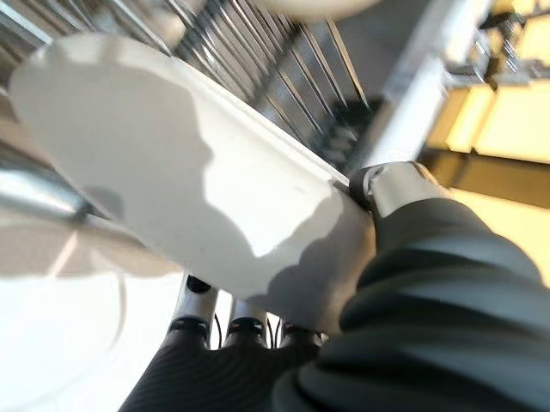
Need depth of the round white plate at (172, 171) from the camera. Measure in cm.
7.2 cm.

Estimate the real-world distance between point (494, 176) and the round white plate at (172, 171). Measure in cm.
42.8 cm.

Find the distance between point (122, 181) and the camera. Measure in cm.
7.3 cm.

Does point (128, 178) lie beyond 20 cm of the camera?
No.

